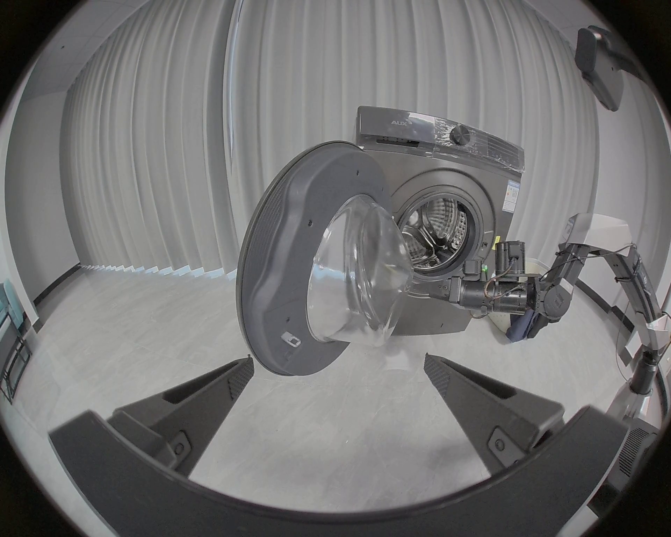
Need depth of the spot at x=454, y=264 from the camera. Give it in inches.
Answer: That's 24.9 inches.
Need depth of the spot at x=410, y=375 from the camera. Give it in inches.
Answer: That's 24.0 inches.
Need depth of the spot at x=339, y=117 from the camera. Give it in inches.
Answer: That's 30.5 inches.
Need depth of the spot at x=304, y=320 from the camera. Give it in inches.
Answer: That's 9.8 inches.
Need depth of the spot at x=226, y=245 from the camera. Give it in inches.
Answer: That's 44.4 inches.
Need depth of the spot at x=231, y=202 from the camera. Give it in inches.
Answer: That's 40.0 inches.
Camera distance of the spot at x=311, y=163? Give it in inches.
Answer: Roughly 7.7 inches.
